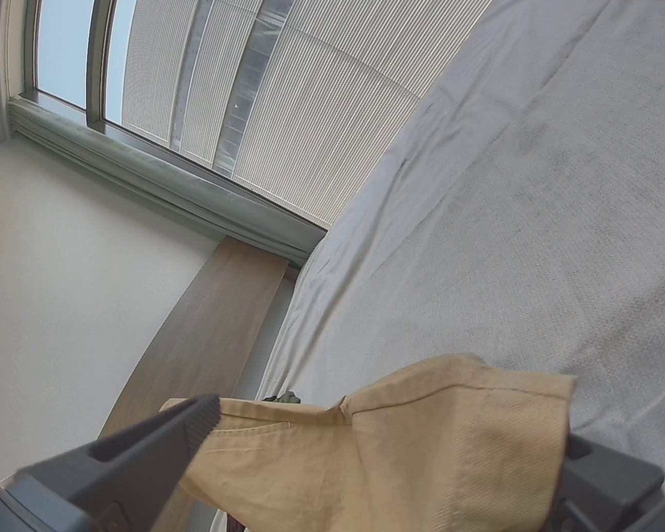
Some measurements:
### Please tell me whether the spot at pixel <210, 111> or the spot at pixel <240, 242> is farther from the camera.
The spot at pixel <240, 242>

### closer one? the spot at pixel <234, 174> / the spot at pixel <276, 445>
The spot at pixel <276, 445>

### Does the camera see the spot at pixel <165, 268> from a shorter distance than the spot at pixel <497, 158>?
No

